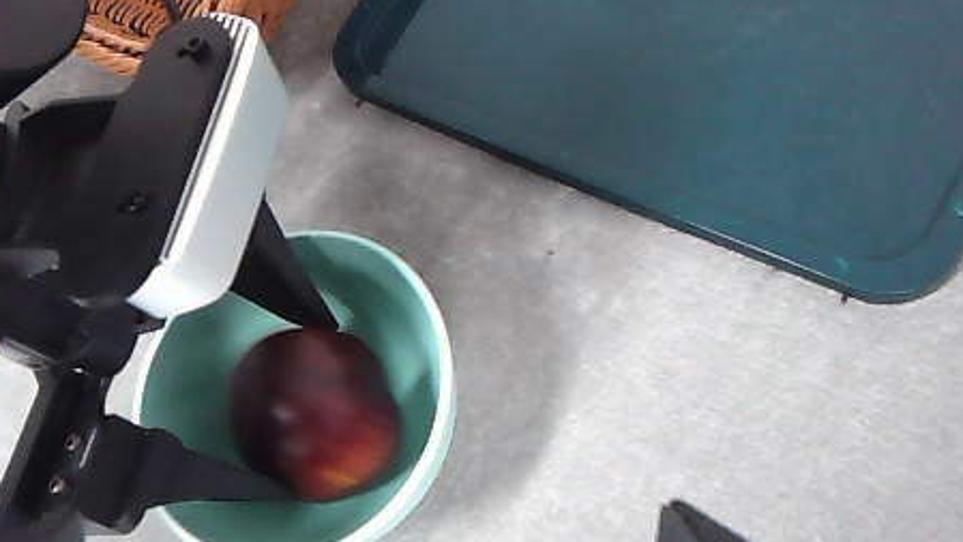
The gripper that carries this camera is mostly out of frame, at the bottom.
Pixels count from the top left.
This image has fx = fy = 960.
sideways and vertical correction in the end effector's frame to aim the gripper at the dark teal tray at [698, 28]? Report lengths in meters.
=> right: 0.129m, up: 0.035m
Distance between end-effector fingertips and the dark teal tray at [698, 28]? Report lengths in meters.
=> ~0.322m
